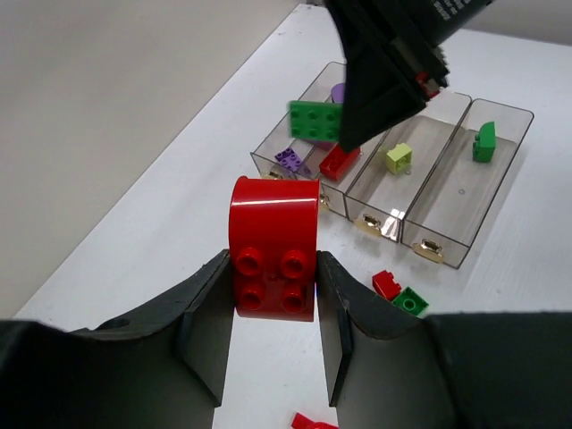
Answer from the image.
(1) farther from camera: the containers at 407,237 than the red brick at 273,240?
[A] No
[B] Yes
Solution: [B]
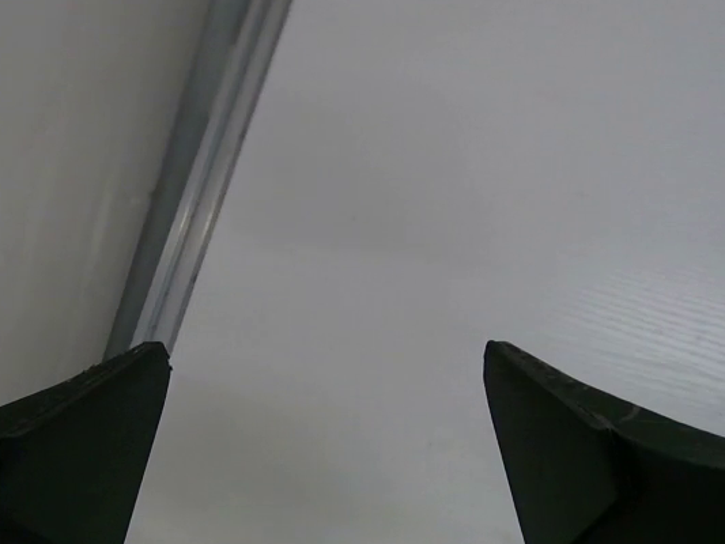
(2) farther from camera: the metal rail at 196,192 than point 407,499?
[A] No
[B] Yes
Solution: [B]
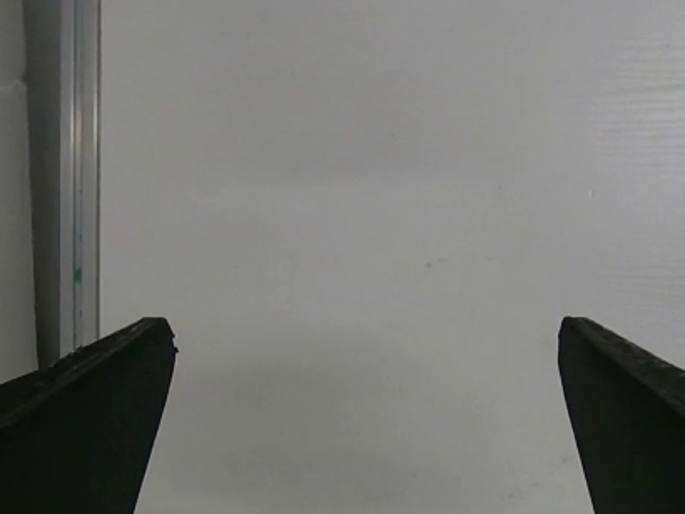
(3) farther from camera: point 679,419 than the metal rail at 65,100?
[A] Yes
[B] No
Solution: [B]
